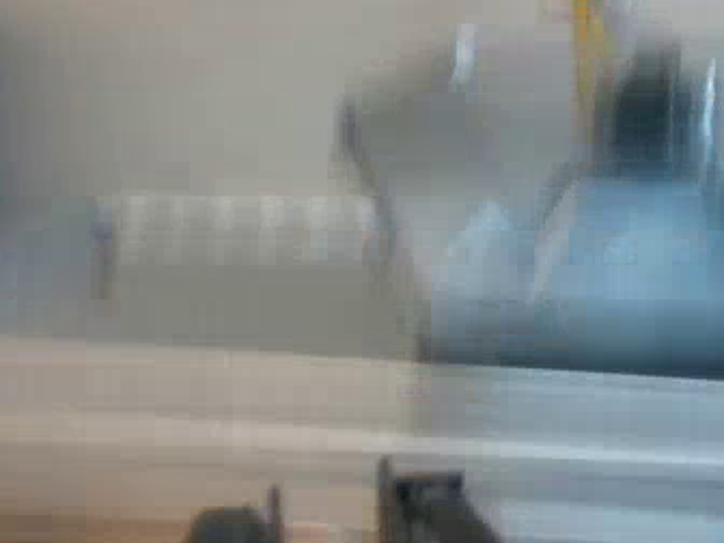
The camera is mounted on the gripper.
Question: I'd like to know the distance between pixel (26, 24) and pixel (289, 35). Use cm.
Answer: The distance is about 12 cm.

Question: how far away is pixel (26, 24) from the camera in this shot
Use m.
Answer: About 0.58 m from the camera.

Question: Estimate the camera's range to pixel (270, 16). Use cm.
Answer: About 56 cm from the camera.

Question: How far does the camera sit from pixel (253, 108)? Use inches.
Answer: Around 23 in.

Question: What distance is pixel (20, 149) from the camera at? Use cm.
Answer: Around 59 cm.

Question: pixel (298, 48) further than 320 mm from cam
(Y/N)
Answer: Y

